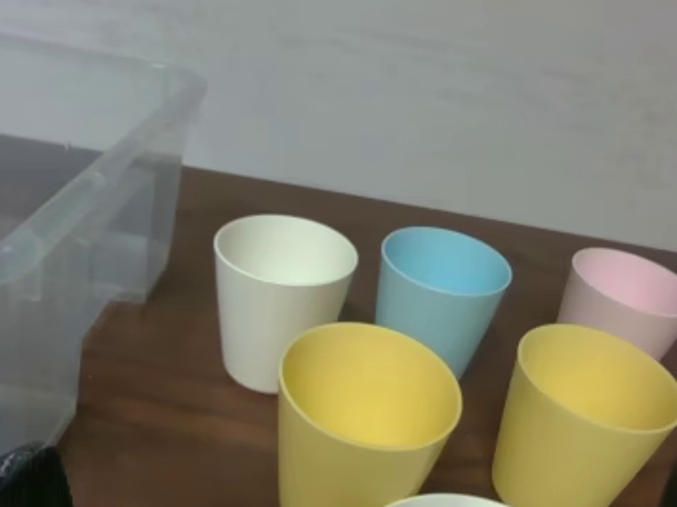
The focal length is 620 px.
### Facing the same way as the lens, would the cup be off to your right or left?
Right

### If a vertical line through the gripper splits the frame and I delete the piece lacking the cup, is it the left or right piece that gets deleted?
Left

